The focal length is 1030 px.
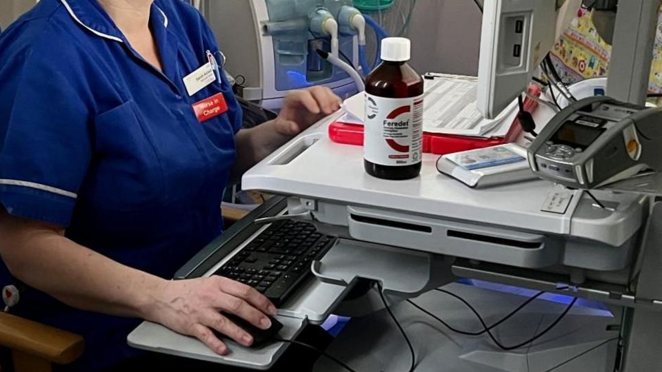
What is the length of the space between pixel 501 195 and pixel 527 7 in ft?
0.71

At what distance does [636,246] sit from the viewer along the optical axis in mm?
1182

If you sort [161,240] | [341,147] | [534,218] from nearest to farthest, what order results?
1. [534,218]
2. [341,147]
3. [161,240]

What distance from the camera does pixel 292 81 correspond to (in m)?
2.51

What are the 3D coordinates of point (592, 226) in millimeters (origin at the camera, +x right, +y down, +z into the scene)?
(251, 39, 1024)

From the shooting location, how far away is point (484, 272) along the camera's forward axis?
3.72 ft

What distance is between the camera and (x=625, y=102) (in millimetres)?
1271

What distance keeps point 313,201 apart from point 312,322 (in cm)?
14

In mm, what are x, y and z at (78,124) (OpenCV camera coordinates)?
(-341, -83, 1362)

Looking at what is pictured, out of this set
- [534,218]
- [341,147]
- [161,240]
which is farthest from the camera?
[161,240]

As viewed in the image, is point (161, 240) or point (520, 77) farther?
point (161, 240)

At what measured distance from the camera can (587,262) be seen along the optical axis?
42.5 inches

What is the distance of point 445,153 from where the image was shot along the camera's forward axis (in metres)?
1.25

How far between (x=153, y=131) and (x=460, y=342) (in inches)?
20.4

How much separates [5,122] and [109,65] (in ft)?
0.57

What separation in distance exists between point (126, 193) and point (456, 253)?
546 mm

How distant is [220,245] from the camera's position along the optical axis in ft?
4.49

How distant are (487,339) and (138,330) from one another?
18.3 inches

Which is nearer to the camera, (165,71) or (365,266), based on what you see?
(365,266)

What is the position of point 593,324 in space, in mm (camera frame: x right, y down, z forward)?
(348, 185, 1418)

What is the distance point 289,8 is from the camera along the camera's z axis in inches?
96.0

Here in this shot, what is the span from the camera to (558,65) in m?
2.38

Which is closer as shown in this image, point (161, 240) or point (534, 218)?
point (534, 218)
